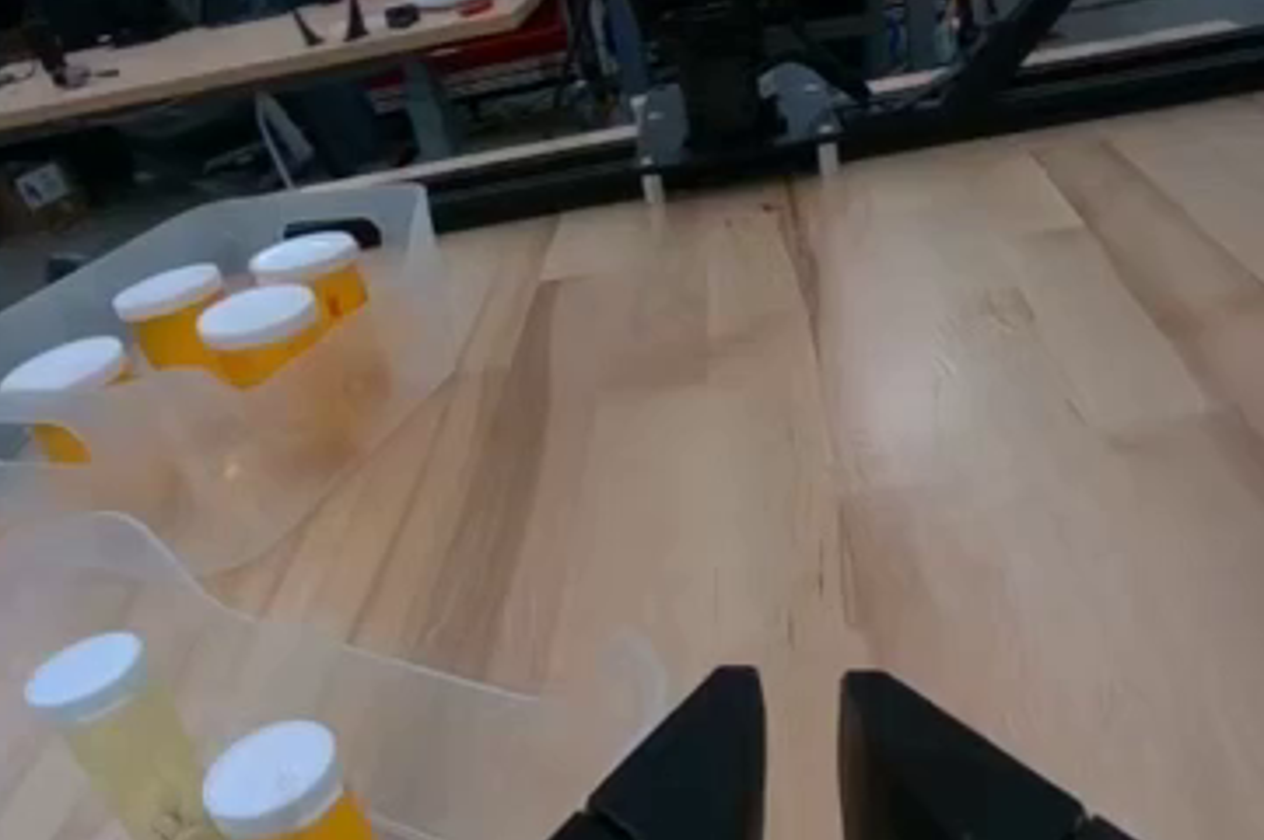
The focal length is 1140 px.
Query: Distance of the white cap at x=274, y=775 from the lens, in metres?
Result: I'd estimate 0.220 m.
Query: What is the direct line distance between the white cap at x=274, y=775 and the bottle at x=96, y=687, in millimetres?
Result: Roughly 68 mm in a straight line.
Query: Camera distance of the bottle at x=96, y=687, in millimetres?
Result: 257 mm.
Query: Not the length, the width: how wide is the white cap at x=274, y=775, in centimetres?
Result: About 2.6 cm, judging by the image.
